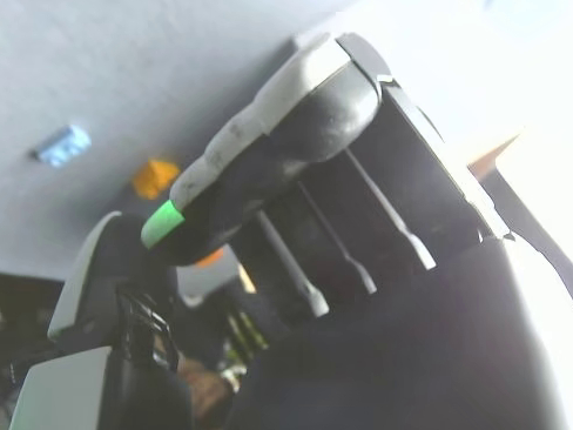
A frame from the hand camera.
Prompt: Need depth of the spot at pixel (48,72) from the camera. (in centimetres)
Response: 24.2 centimetres.

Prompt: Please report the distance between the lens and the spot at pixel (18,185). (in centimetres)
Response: 30.3 centimetres.

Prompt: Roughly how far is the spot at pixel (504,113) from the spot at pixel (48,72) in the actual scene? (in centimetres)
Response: 31.8 centimetres.

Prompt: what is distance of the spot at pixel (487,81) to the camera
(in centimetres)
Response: 31.4 centimetres.

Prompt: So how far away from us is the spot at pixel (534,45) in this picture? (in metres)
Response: 0.419 metres.

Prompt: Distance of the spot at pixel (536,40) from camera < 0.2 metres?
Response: Nope.

